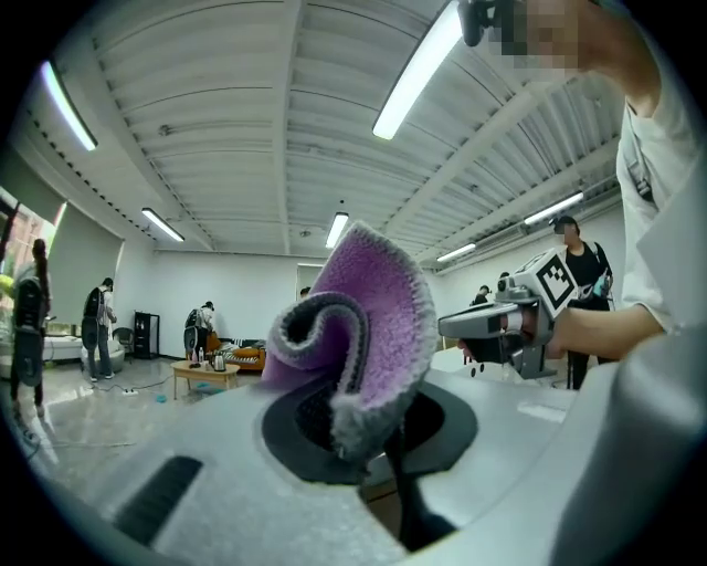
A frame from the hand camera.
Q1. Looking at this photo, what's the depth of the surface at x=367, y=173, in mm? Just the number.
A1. 1968

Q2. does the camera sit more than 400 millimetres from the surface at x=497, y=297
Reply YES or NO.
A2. NO.

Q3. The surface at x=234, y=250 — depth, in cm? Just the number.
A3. 353.1

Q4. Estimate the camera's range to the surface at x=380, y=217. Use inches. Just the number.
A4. 118.4

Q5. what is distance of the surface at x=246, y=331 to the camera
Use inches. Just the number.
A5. 133.5

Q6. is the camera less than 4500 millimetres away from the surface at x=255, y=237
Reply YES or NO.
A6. YES.

